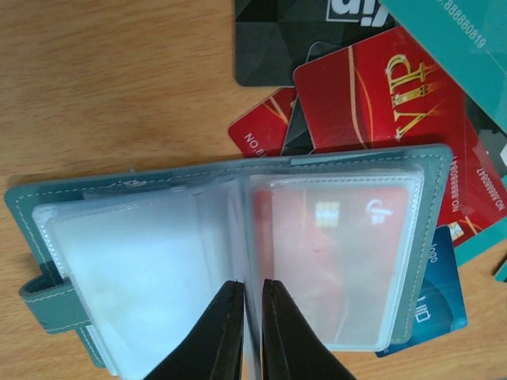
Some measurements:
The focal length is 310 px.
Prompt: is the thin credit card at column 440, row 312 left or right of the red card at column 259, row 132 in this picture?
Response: Right.

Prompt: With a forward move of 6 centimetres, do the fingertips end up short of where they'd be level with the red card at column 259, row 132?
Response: No.

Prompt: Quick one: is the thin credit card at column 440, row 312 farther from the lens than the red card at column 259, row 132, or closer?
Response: Farther.

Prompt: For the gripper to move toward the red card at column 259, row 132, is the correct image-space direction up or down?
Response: Up.

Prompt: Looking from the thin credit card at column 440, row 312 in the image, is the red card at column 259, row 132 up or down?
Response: Up.

